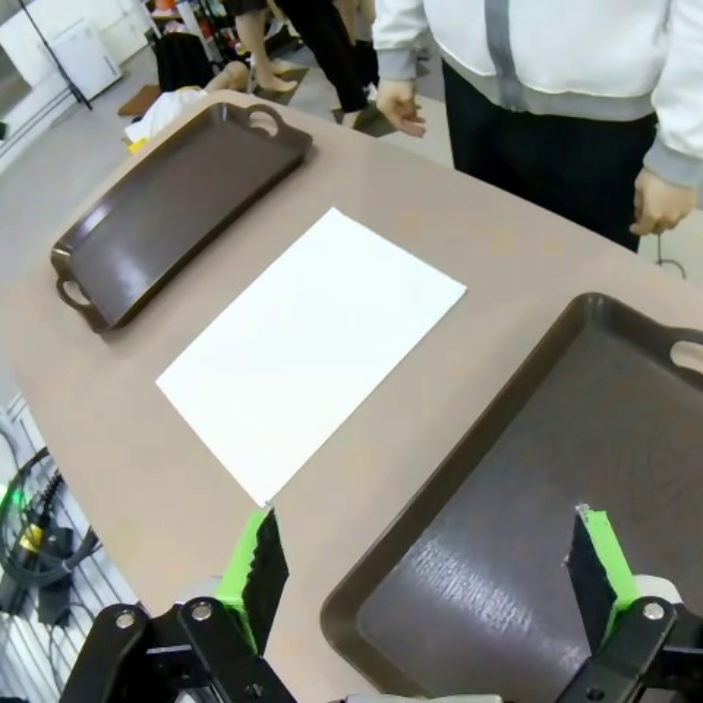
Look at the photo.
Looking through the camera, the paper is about 53.3 cm away.
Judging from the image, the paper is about 29.4 cm long.
